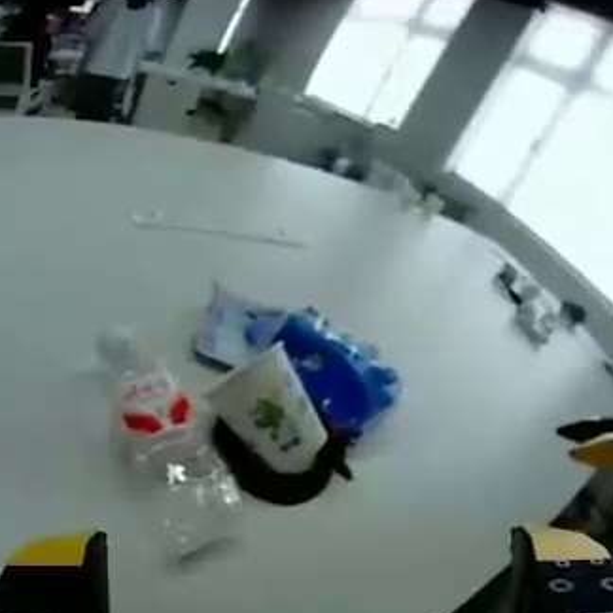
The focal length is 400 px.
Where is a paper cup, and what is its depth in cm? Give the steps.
Location: (260, 400)
Edge pixels: (242, 368), (308, 468)
Apparent span = √((308 − 242)² + (468 − 368)²) = 120 px
Real span ≈ 8.8 cm
Depth = focal length × real span ÷ apparent span = 400 × 8.8 ÷ 120 = 29.3 cm
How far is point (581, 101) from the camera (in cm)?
179.8
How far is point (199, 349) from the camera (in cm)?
36.8
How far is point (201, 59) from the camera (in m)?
2.724
